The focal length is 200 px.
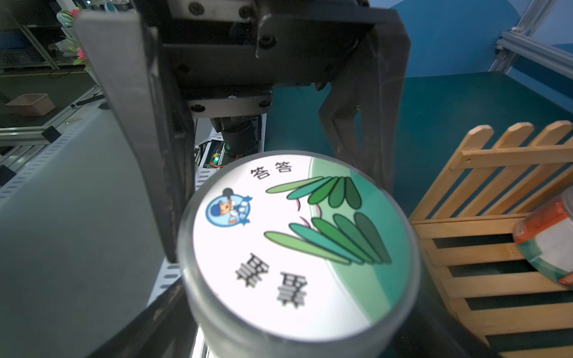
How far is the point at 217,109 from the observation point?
0.411 ft

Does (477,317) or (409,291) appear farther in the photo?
(477,317)

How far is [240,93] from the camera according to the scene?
0.121 m

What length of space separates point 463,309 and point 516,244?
0.124m

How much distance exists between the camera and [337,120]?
0.471 feet

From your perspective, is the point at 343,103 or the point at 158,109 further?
the point at 343,103

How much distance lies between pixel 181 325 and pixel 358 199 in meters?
0.090

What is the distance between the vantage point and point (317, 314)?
0.178 feet

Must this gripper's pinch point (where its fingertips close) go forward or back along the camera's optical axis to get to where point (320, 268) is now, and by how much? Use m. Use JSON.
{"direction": "back", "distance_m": 0.033}

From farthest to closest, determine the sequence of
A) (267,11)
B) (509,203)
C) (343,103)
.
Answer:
(509,203)
(343,103)
(267,11)

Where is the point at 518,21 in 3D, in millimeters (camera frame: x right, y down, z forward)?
(637, -375, 547)

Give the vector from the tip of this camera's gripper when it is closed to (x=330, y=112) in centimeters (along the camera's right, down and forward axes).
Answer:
(3.0, -8.8, 4.9)

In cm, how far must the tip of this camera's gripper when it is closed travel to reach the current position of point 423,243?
25.5

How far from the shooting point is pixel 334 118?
0.143m

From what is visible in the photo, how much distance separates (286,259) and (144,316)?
5.2cm

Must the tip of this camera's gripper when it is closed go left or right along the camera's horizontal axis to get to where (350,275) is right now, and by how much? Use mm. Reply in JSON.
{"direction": "right", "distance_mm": 19}

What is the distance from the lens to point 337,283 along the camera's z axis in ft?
0.198

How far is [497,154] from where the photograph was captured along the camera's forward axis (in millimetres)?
196

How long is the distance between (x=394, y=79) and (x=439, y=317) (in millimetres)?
96

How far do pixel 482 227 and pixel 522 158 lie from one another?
119 mm

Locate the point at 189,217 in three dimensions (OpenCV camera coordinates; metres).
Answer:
(-0.036, 0.017, 0.074)

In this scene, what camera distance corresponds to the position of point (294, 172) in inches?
3.60

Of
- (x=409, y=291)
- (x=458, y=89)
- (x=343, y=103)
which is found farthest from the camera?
(x=458, y=89)

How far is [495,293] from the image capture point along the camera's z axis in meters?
0.228

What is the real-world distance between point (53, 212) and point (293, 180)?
1.616 feet

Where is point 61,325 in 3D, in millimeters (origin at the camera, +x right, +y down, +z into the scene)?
(-271, 176, 241)

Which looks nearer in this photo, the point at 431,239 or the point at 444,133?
the point at 431,239
